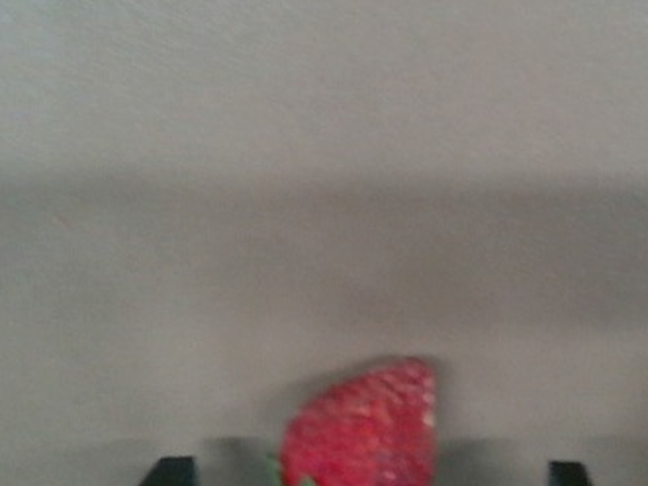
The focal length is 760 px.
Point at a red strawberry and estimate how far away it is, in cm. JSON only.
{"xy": [359, 441], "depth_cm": 14.4}
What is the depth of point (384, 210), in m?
0.15
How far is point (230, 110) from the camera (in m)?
0.15
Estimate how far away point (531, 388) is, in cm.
16.3
